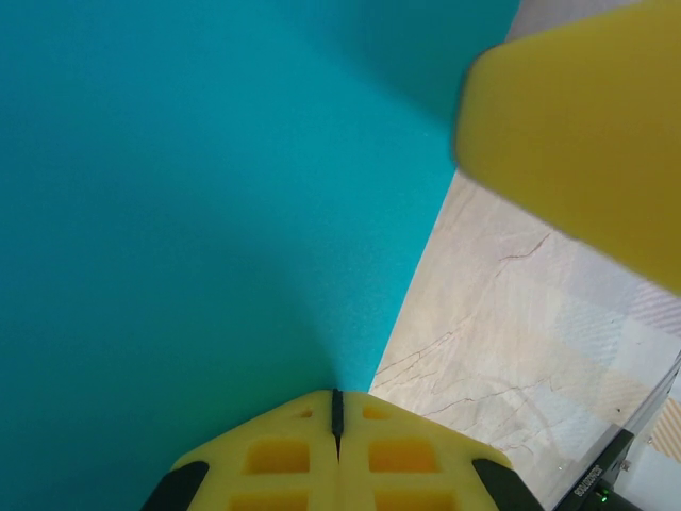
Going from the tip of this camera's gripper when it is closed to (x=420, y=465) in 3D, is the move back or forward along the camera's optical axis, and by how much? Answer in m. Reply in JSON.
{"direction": "back", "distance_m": 0.021}

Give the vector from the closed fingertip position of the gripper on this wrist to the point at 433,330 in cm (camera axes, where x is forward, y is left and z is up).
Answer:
(1.9, -2.6, 1.5)

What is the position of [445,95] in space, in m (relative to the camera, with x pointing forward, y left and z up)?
(0.083, -0.022, 0.032)

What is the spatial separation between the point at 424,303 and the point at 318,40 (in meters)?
0.066

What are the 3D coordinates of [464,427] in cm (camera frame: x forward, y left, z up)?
(14.8, -4.6, -6.1)

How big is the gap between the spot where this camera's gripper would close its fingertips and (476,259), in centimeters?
5.5

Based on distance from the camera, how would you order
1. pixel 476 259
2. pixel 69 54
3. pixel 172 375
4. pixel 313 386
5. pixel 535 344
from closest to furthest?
pixel 69 54 → pixel 172 375 → pixel 313 386 → pixel 476 259 → pixel 535 344

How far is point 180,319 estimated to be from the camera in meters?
0.063

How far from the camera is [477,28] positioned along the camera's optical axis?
8.2 cm

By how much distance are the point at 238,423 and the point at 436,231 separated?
5.9 centimetres

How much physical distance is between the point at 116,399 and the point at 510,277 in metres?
0.113

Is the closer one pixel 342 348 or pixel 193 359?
pixel 193 359

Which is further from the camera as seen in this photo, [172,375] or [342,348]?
[342,348]

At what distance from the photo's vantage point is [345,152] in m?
0.071

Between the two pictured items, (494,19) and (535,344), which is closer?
(494,19)

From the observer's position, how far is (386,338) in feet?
0.319

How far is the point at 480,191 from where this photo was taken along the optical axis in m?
0.104

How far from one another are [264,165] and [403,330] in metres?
0.058

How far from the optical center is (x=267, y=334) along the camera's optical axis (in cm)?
7.4

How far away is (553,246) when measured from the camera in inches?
5.72

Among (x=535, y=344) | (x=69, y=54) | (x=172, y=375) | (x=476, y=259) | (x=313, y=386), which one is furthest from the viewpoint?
(x=535, y=344)

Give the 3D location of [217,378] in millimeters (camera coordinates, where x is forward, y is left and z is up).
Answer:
(71, 20, -21)

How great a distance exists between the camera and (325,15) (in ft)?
0.198

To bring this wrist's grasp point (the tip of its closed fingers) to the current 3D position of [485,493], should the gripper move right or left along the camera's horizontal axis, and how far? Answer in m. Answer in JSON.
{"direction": "right", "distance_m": 0.019}

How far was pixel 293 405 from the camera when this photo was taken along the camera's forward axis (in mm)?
82
